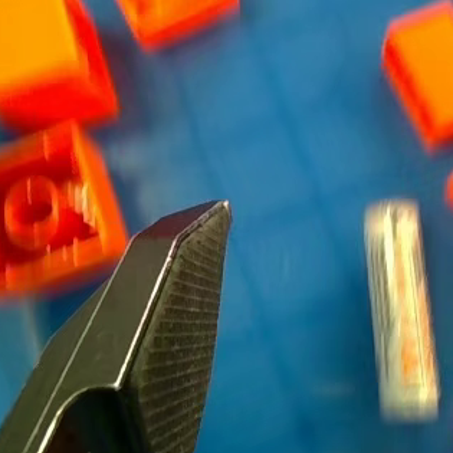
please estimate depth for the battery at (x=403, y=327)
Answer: 136 mm.
